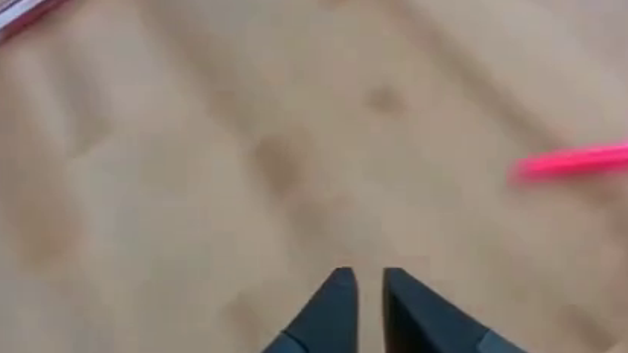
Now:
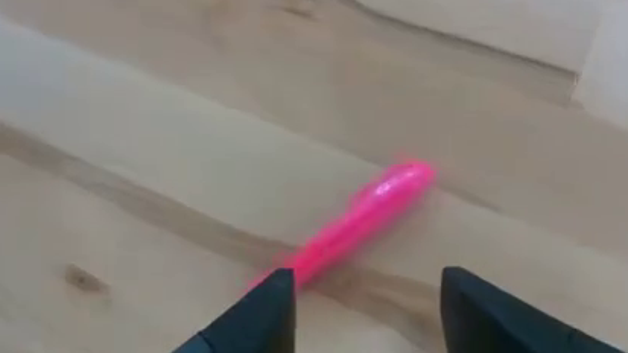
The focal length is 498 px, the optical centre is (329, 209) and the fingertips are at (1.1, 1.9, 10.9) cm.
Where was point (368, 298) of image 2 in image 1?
[620, 214]
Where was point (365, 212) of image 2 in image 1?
out of view
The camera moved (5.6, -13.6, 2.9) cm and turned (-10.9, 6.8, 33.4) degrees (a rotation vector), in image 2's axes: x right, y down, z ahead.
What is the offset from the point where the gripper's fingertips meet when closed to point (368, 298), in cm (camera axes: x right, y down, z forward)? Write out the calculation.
Match in image 1: (620, 214)
Lens distortion: small
Without the rotation = (620, 214) rotated by (10.9, -6.8, -33.4) degrees = (489, -18)
Parallax in y = -18 - 298 = -316 px
Pixels from centre = -18 - 209 = -227 px
Depth = (focal length * move down - pixels from centre * move ahead) / parallax = (498 * (-13.6) - (-227) * 2.9) / (-316) = (-6772.8 - (-658.3)) / (-316) = -6114.5 / (-316) = 19.3 cm
Right of the camera = (x - centre x) * depth / focal length = (368 - 329) * 19.3 / 498 = 1.5 cm
Down from the camera = (y - centre y) * depth / focal length = (298 - 209) * 19.3 / 498 = 3.4 cm
Offset = (right, down, depth) - fingertips = (1.5, 3.4, 19.3) - (1.1, 1.9, 10.9) = (0.4, 1.5, 8.4) cm
Between the fingers? no
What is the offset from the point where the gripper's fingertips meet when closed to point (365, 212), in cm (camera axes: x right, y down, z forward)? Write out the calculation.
Match in image 1: out of view, so can't triangulate
Depth ≈ 18.3 cm
Right of the camera = (x - centre x) * depth / focal length = (365 - 329) * 18.3 / 498 = 1.3 cm
Down from the camera = (y - centre y) * depth / focal length = (212 - 209) * 18.3 / 498 = 0.1 cm
Offset = (right, down, depth) - fingertips = (1.3, 0.1, 18.3) - (1.1, 1.9, 10.9) = (0.2, -1.8, 7.4) cm
Between the fingers? no
